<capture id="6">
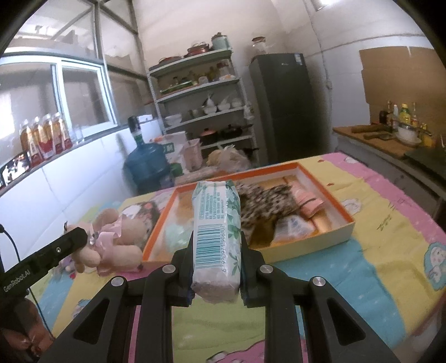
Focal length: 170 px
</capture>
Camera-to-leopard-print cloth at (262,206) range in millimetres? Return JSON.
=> {"value_mm": 214}
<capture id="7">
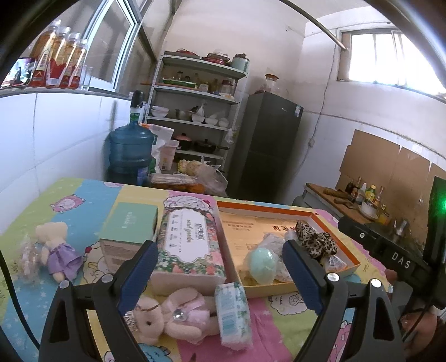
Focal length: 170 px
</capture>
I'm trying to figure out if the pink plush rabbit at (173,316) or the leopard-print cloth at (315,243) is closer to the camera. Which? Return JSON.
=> {"value": "pink plush rabbit"}
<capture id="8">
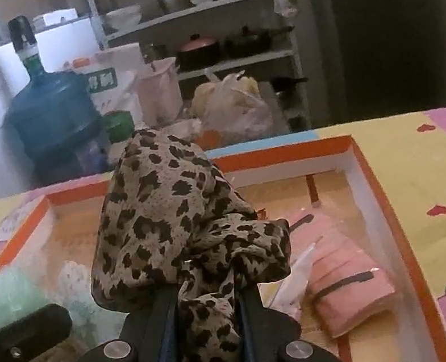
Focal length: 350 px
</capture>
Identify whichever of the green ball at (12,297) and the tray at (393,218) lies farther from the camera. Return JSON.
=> {"value": "tray"}
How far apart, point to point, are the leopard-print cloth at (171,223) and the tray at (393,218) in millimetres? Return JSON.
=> {"value_mm": 137}
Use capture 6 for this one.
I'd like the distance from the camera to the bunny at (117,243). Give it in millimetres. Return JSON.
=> {"value_mm": 124}
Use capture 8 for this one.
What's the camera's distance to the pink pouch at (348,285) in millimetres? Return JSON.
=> {"value_mm": 163}
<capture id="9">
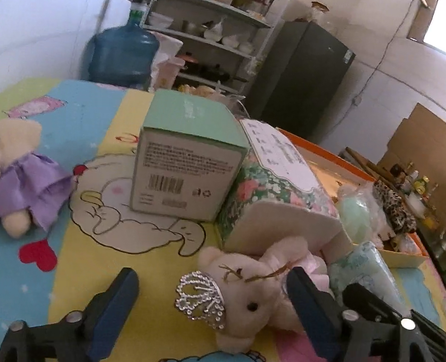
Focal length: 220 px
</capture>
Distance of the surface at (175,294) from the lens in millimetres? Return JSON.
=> {"value_mm": 112}
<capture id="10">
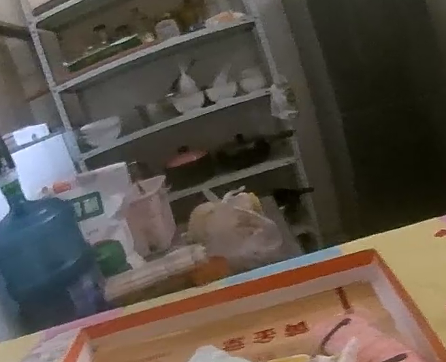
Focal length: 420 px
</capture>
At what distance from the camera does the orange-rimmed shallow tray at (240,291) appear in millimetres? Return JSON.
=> {"value_mm": 374}
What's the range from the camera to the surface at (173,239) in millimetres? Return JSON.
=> {"value_mm": 1550}
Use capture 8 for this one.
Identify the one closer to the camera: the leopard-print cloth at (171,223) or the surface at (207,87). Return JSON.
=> {"value": "leopard-print cloth at (171,223)"}
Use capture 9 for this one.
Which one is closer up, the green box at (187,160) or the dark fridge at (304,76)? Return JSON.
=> {"value": "green box"}
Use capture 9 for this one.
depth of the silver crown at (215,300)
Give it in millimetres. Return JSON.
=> {"value_mm": 90}
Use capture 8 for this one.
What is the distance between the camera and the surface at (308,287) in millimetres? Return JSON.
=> {"value_mm": 176}
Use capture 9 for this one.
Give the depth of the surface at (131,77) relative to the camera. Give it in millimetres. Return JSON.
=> {"value_mm": 737}
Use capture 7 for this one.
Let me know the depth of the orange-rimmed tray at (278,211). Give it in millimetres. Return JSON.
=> {"value_mm": 428}
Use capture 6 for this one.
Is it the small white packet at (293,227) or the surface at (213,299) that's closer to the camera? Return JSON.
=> {"value": "surface at (213,299)"}
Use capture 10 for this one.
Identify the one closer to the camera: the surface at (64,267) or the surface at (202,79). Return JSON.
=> {"value": "surface at (64,267)"}
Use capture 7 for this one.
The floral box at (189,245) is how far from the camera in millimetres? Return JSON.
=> {"value_mm": 201}
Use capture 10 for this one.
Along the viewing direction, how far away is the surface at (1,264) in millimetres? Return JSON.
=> {"value_mm": 971}
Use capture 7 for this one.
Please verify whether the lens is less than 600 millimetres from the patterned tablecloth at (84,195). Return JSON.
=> {"value": true}
